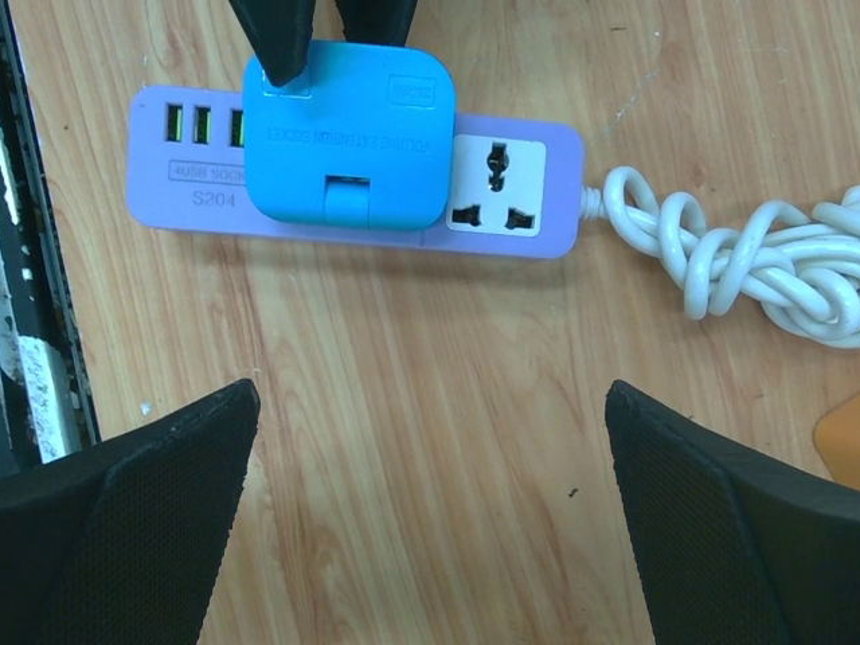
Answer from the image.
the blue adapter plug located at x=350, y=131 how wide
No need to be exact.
about 6 centimetres
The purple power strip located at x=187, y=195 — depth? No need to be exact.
about 20 centimetres
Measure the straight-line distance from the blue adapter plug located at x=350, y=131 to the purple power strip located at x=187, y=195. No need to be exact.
about 6 centimetres
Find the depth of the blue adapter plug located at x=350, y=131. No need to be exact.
about 18 centimetres
